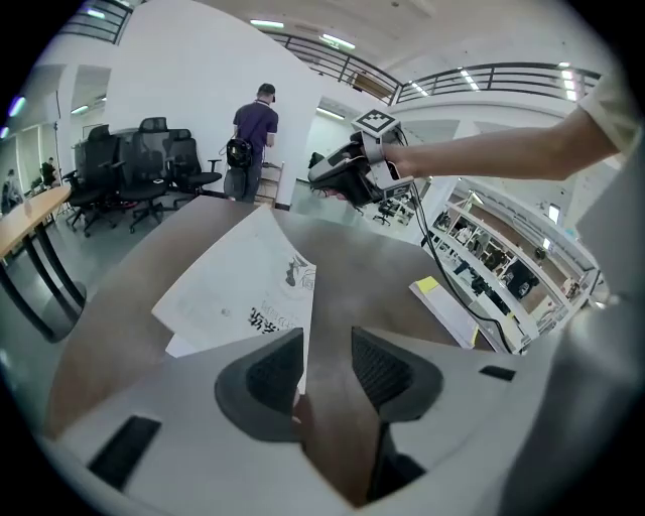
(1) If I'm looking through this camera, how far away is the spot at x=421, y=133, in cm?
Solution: 275.8 centimetres.
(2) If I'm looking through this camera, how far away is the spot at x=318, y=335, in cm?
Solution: 23.0 centimetres.
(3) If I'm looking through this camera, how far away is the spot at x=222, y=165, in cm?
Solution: 179.6 centimetres.
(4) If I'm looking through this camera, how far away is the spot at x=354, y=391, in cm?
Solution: 17.0 centimetres.
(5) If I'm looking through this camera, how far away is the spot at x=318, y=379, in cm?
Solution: 17.3 centimetres.
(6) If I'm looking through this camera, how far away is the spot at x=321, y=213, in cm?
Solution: 326.5 centimetres.
